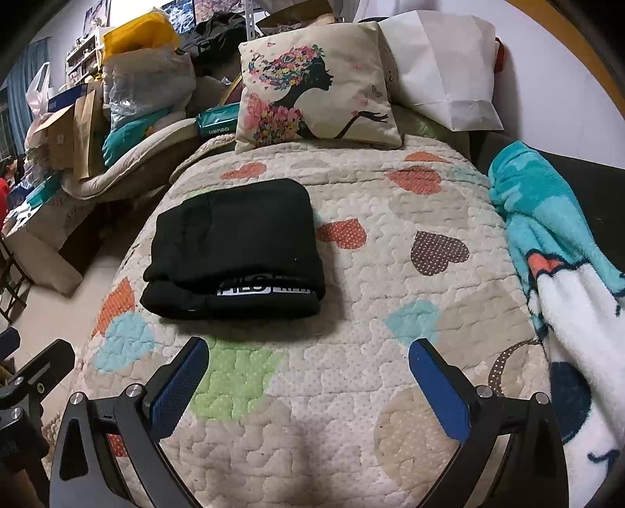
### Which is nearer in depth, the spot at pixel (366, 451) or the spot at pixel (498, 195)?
spot at pixel (366, 451)

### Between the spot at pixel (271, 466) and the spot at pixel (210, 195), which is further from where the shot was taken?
spot at pixel (210, 195)

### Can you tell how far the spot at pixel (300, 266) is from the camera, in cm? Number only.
18.8

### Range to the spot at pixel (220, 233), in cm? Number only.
21.5

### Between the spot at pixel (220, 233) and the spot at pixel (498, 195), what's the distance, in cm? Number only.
38.9

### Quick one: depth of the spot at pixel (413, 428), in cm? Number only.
13.3

